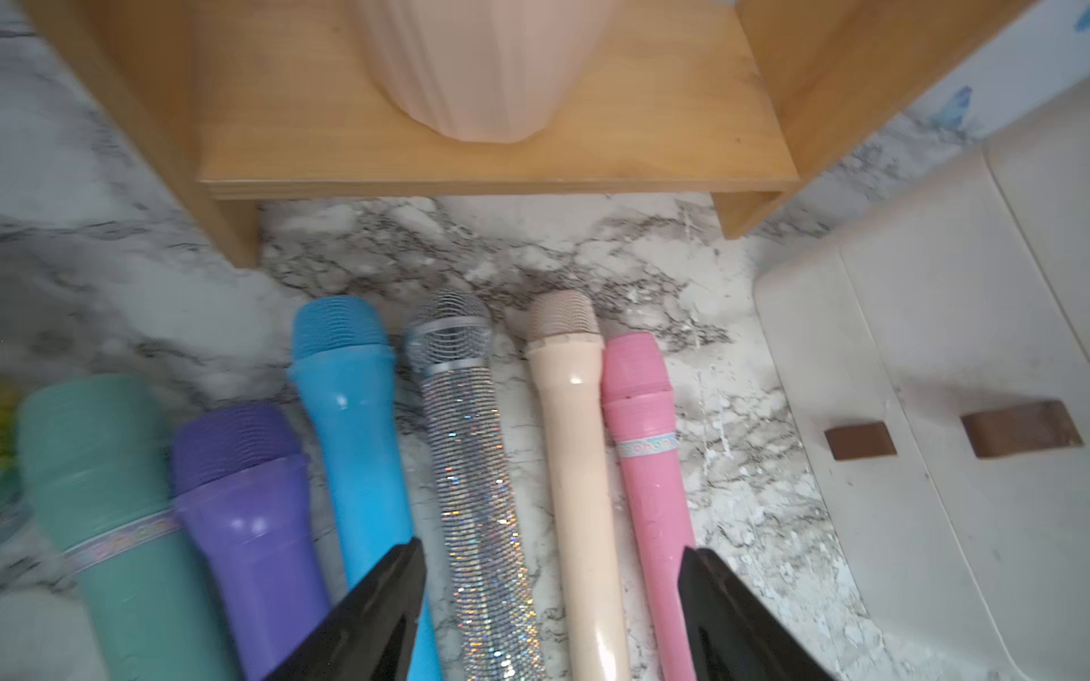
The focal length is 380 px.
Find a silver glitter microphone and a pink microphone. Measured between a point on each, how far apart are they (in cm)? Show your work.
Silver glitter microphone: pixel (472, 471), depth ≈ 19.6 cm
Pink microphone: pixel (646, 460), depth ≈ 22.7 cm
Offset in the image plane ≈ 9.7 cm
Depth offset = 22.7 − 19.6 = 3.1 cm
Total distance = √(offset in the image plane² + depth offset²) = √(9.7² + 3.1²) = 10.2 cm
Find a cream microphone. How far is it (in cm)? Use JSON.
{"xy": [575, 441], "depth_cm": 21.8}
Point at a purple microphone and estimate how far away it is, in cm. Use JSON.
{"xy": [247, 518], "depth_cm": 15.8}
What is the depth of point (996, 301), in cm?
18.8
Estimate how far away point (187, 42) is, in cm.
17.0
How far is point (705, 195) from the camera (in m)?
0.342
